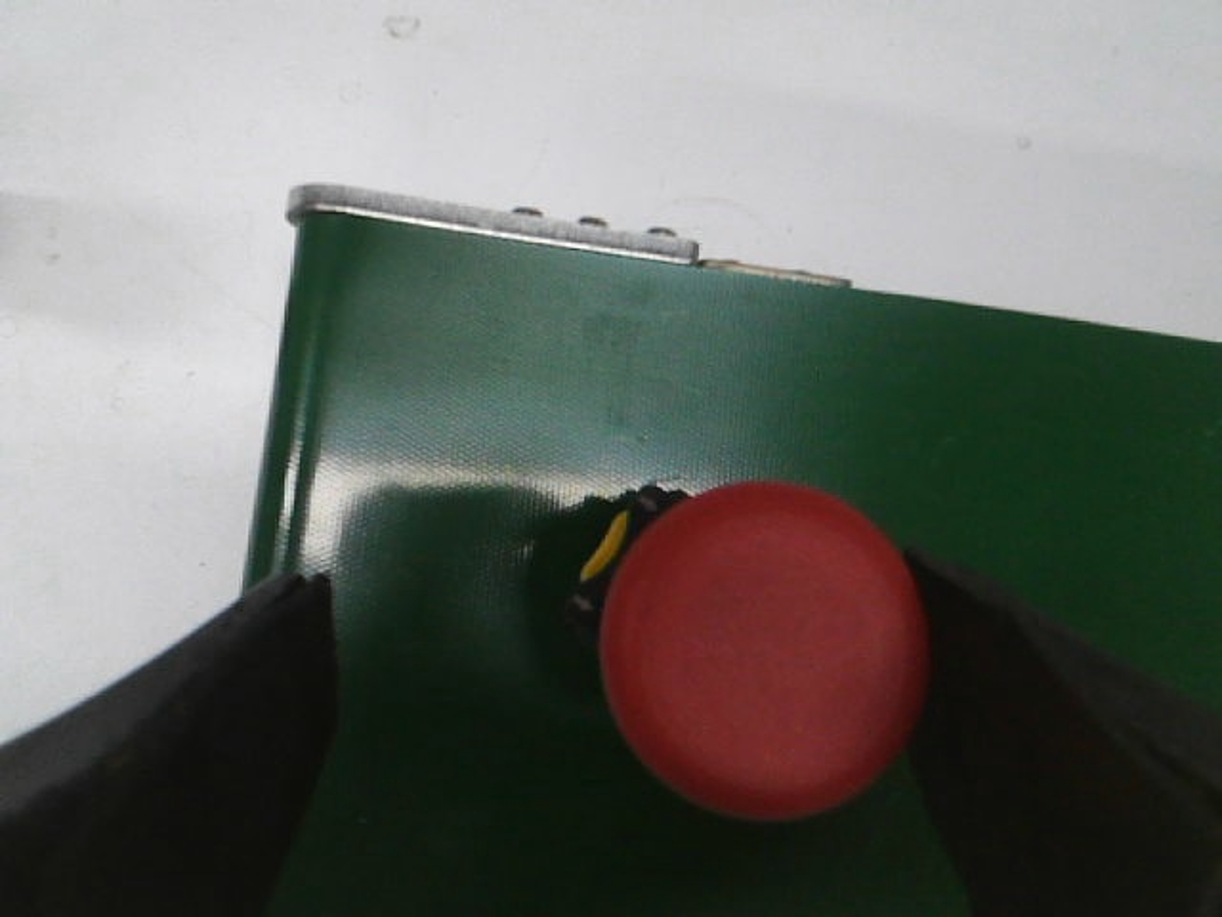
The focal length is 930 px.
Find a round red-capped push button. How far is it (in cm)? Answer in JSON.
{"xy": [764, 648], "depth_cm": 10.9}
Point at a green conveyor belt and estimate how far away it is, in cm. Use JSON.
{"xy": [955, 423], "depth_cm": 19.2}
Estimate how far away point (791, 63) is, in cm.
27.0
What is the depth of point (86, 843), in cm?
6.6
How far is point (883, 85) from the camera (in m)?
0.273
